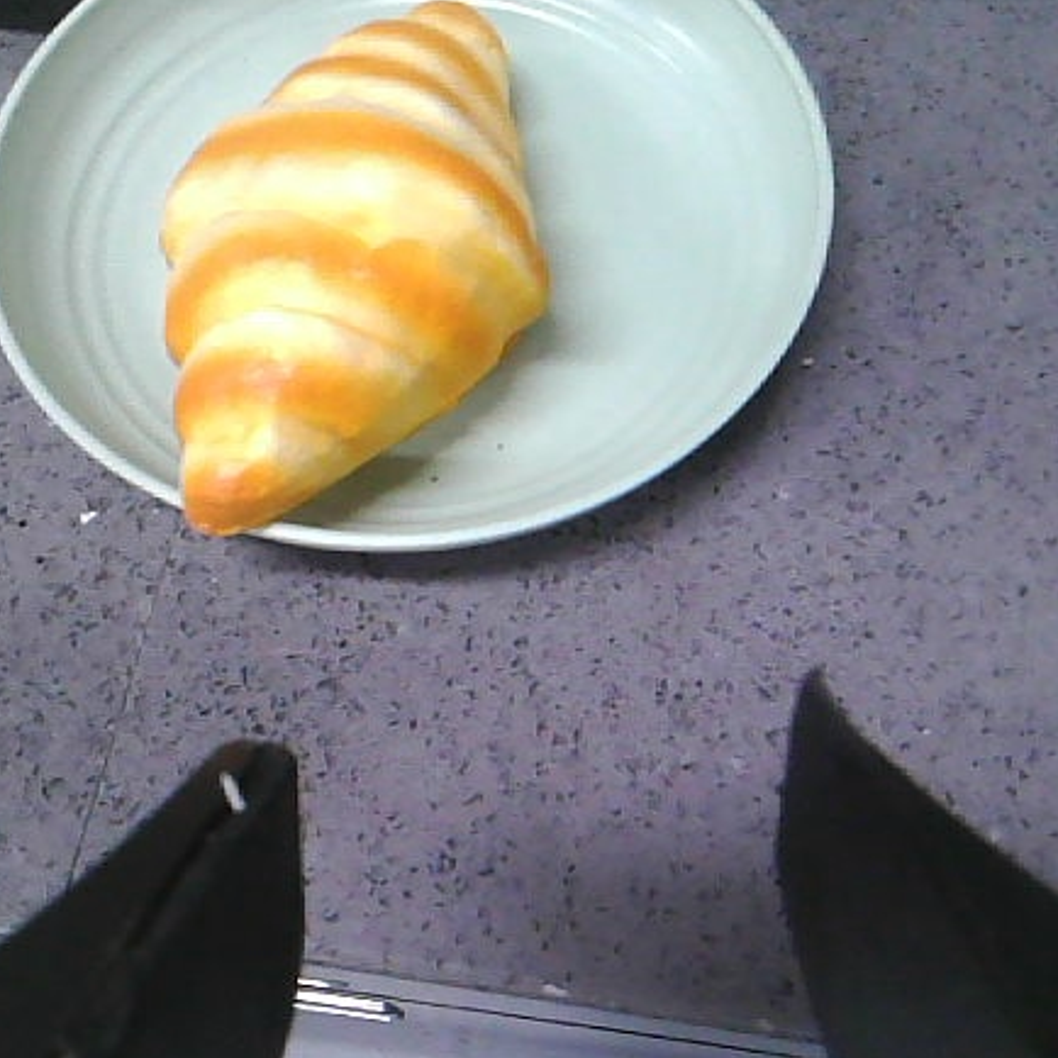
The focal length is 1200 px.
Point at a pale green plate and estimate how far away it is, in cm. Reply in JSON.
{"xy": [666, 106], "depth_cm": 31.6}
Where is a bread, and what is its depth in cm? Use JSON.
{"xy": [352, 240], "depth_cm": 23.4}
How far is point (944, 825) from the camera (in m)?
0.091
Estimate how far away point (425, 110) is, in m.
0.249
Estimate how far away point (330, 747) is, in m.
0.249
